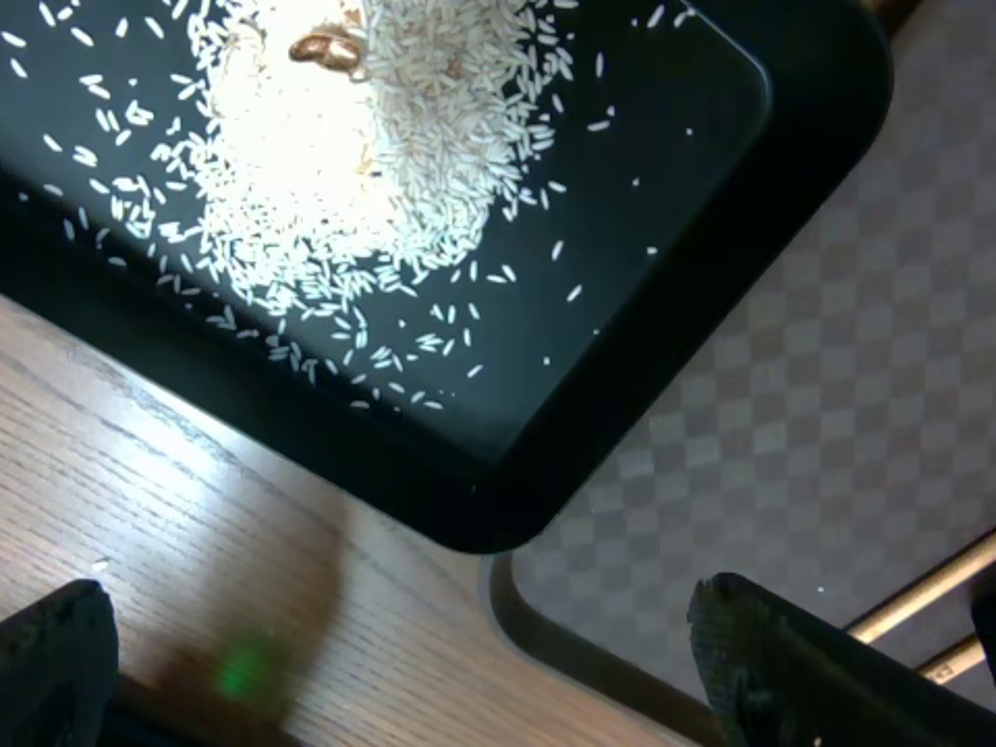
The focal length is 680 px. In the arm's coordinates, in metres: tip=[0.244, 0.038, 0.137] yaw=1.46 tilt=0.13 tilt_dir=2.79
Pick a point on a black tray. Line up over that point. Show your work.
Black tray: at (764, 75)
Spot straight below the gripper: (385, 334)
Gap right in the picture: about 0.115 m
Gap up in the picture: about 0.083 m
Picture right, in the arm's axes = (cos(yaw), sin(yaw)) = (cos(1.46), sin(1.46)) = (0.111, 0.994)
Picture up, in the arm's axes = (-sin(yaw), cos(yaw)) = (-0.994, 0.111)
Move = gap right * picture right + gap up * picture up = 0.115 * (0.111, 0.994) + 0.083 * (-0.994, 0.111) = (-0.070, 0.124) m
Goal = tip + move = (0.244, 0.038) + (-0.070, 0.124) = (0.174, 0.162) m
Distance to move = sqrt((-0.070)^2 + 0.124^2) = 0.142 m
Lined up before moving (within 0.02 m)? 0.142 >= 0.02, so no
